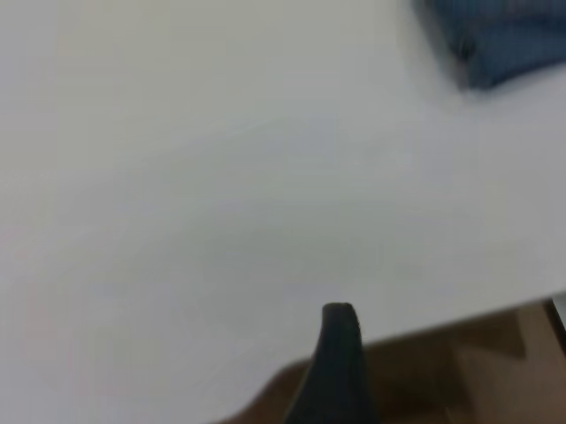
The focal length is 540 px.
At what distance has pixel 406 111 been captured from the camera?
485 mm

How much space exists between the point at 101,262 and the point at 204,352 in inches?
4.40

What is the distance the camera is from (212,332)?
39.9cm

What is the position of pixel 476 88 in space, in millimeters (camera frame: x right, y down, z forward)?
(168, -117, 491)

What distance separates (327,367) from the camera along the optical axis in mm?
98

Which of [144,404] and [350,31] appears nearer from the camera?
[144,404]

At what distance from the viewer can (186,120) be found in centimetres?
48.2

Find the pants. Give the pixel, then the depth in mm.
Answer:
[505,35], 461 mm

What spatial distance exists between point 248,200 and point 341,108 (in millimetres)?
122

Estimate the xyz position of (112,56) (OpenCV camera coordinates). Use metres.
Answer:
(-0.164, -0.152, 0.510)

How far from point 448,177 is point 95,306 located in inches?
11.87

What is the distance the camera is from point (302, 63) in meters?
0.506

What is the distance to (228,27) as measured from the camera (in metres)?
0.524

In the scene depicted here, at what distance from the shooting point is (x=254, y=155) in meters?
0.469

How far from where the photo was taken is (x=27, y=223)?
1.450 feet

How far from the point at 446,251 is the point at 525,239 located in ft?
0.210
